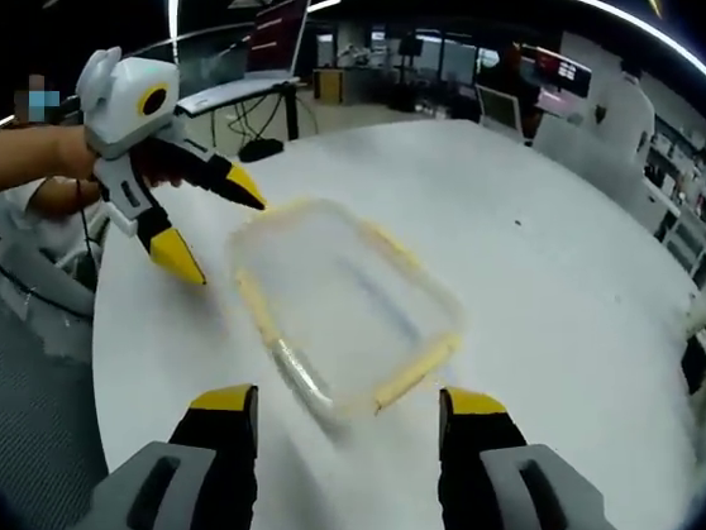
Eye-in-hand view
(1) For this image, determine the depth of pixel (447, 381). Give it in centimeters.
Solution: 18.9 cm.
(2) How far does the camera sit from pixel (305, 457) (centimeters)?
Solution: 14.6 cm.
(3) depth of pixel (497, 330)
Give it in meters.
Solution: 0.222 m.
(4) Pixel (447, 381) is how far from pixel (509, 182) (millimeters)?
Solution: 453 mm.
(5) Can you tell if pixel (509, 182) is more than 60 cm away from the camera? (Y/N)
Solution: N.
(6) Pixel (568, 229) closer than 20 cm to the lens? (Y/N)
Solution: N.
